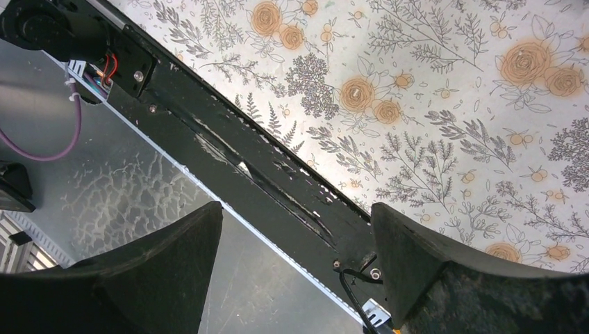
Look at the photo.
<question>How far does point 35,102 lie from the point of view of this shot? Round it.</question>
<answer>That's 52 centimetres.</answer>
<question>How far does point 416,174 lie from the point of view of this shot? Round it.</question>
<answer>That's 36 centimetres.</answer>
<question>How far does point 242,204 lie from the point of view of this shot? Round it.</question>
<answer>That's 44 centimetres.</answer>
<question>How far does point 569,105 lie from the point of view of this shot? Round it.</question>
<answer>That's 30 centimetres.</answer>
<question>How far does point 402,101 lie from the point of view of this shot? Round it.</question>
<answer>That's 35 centimetres.</answer>
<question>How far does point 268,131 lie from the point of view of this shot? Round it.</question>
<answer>That's 41 centimetres.</answer>
